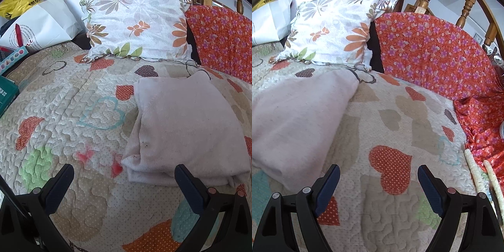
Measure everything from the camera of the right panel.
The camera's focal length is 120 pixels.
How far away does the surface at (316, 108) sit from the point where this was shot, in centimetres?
Depth: 14.8 centimetres.
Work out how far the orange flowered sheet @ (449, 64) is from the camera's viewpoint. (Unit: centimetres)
I'd say 42.3 centimetres.
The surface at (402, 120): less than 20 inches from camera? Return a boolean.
True
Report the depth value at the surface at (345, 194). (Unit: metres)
Roughly 0.138 metres from the viewpoint.
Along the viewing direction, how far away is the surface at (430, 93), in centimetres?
The depth is 49.3 centimetres.
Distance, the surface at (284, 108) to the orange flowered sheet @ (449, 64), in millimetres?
Estimated: 603 millimetres.
